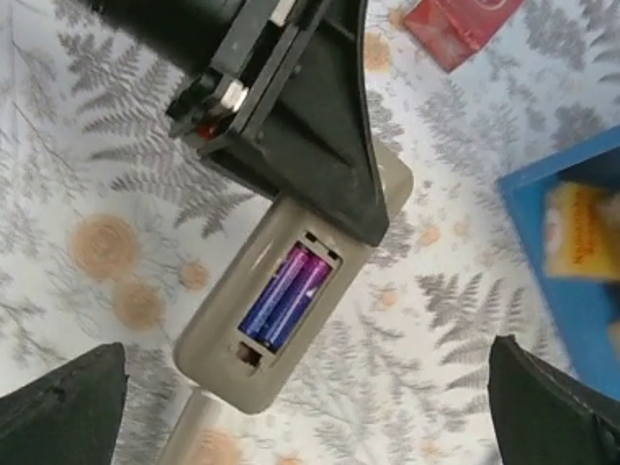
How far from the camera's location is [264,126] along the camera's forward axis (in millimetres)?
247

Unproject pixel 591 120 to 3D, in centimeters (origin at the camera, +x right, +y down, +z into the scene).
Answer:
(23.4, -9.3, 53.9)

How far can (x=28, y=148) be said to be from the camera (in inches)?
15.40

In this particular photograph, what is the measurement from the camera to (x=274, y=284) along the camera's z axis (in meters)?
0.266

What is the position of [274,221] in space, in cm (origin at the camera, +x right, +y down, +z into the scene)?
(-1.5, -0.4, 26.9)

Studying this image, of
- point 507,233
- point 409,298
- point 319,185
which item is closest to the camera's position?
point 319,185

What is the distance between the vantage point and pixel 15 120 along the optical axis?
392 mm

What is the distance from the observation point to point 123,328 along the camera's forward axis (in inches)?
15.31

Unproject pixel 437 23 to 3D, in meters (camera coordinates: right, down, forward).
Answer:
(0.091, -0.148, 0.468)

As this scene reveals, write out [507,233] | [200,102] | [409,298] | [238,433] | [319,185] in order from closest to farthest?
1. [200,102]
2. [319,185]
3. [238,433]
4. [409,298]
5. [507,233]

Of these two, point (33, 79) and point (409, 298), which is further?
point (409, 298)

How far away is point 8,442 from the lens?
0.090 metres

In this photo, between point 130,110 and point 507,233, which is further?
point 507,233

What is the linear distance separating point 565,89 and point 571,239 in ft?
0.478

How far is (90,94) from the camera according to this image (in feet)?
1.344

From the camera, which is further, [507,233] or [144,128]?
[507,233]

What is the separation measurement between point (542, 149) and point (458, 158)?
0.079 meters

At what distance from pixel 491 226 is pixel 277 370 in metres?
0.274

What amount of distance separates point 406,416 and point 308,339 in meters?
0.195

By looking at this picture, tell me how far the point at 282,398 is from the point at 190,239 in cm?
11.8

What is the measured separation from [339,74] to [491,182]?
0.879 ft

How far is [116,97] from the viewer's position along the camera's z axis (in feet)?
1.361

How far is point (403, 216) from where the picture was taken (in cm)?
46.5
